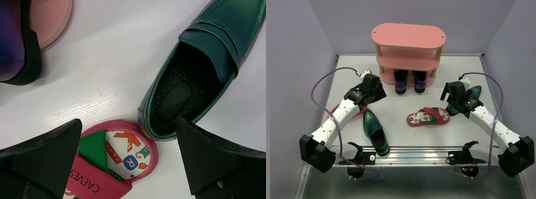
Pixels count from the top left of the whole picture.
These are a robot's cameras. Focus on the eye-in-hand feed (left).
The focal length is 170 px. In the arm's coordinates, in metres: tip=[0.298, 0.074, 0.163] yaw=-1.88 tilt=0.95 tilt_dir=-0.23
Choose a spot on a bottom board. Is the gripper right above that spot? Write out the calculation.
Bottom board: at (50, 17)
Going straight down, the gripper lands at: (136, 118)
Offset right in the image ~ -0.146 m
Offset up in the image ~ 0.171 m
Image right, in the arm's axes = (cos(yaw), sin(yaw)) = (cos(-1.88), sin(-1.88)) = (-0.304, -0.953)
Image up, in the arm's axes = (-sin(yaw), cos(yaw)) = (0.953, -0.304)
Move = offset right * image right + offset up * image up = -0.146 * (-0.304, -0.953) + 0.171 * (0.953, -0.304) = (0.207, 0.087) m
New position = tip + move = (0.298, 0.074) + (0.207, 0.087) = (0.505, 0.161) m
Distance to move = sqrt(0.207**2 + 0.087**2) = 0.225 m
Lined up (within 0.02 m)? 0.225 >= 0.02, so no
